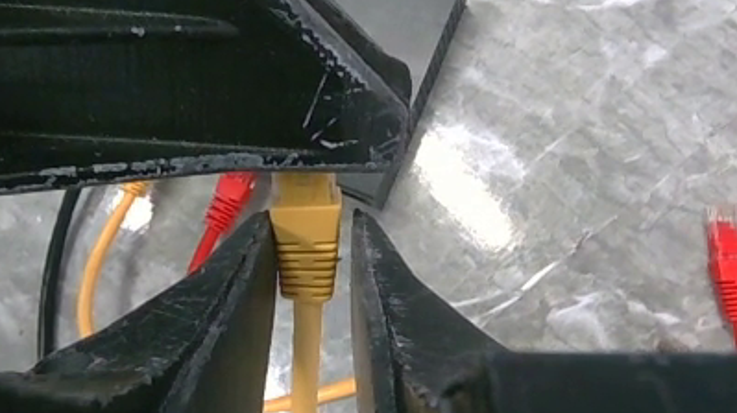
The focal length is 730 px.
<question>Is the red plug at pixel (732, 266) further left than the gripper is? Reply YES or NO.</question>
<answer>NO</answer>
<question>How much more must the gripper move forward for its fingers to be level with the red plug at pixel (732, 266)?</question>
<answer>5.2 centimeters</answer>
